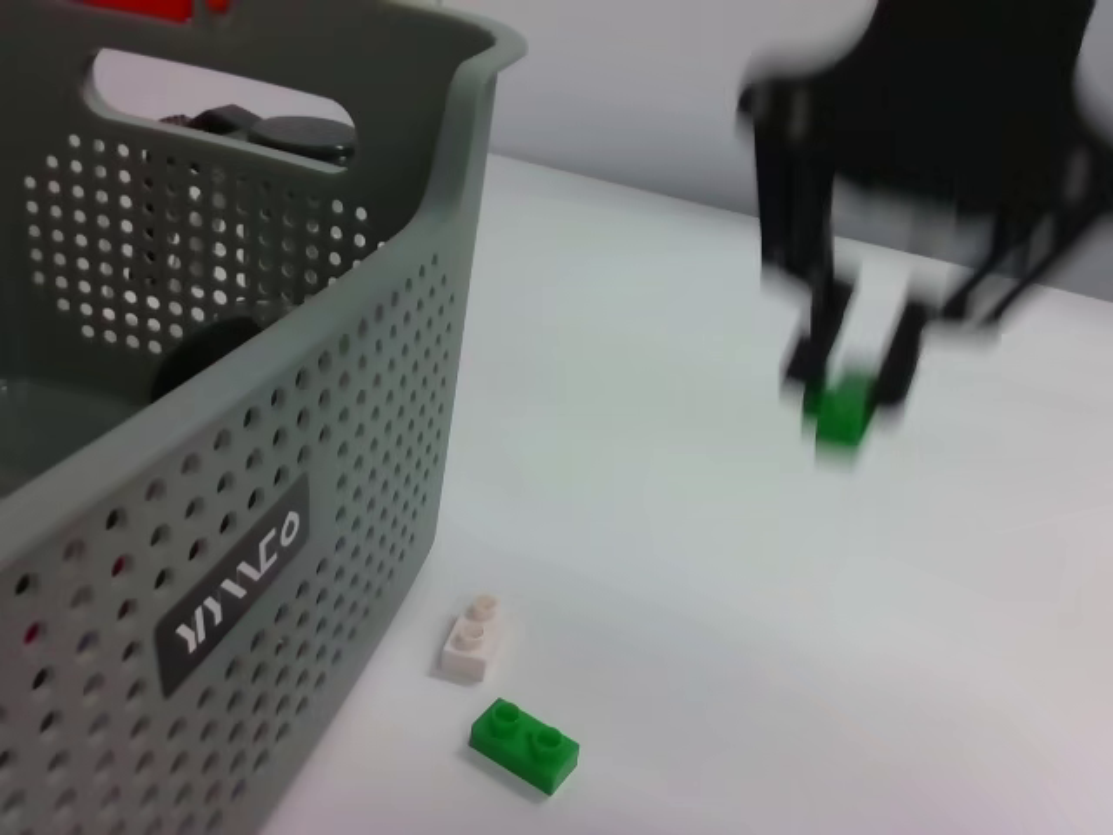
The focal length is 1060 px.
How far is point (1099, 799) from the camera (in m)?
0.350
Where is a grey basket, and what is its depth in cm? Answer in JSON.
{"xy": [261, 503], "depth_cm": 23.3}
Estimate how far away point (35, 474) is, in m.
0.414
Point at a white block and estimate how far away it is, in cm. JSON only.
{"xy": [470, 651], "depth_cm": 35.8}
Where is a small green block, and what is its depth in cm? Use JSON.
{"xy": [531, 748], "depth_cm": 32.5}
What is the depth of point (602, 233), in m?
0.728
